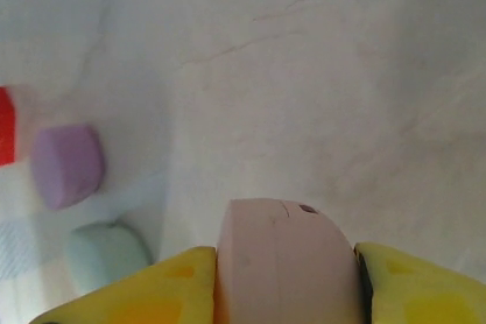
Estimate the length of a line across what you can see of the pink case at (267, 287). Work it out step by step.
True span ≈ 2.3 cm
Edges: (216, 287), (359, 287)
Span in the image = 359 − 216 = 143 px
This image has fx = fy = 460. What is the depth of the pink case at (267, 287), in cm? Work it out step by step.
Distance = focal length × true span / span in the image = 460 × 2.3 / 143 = 7.4 cm
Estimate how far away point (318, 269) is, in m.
0.077
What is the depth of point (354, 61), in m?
0.119
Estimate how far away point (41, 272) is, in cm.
40.2
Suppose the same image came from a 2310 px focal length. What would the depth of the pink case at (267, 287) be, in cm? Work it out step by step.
Distance = focal length × true span / span in the image = 2310 × 2.3 / 143 = 37.2 cm
